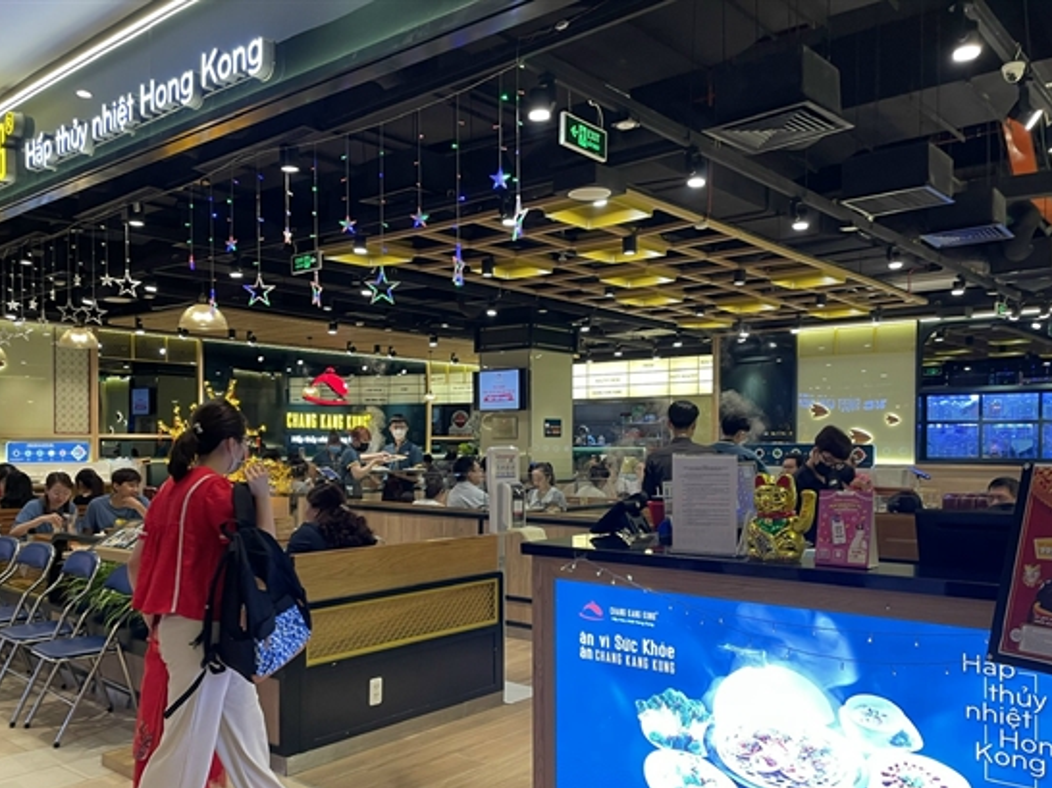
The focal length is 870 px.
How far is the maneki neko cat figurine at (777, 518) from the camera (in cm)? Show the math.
Endpoints: (781, 476), (781, 561)
Actual span ≈ 27.0 cm
Apparent span = 561 - 476 = 85 px
Distance = focal length × actual span / apparent span = 870 × 27.0 / 85 = 276.4 cm
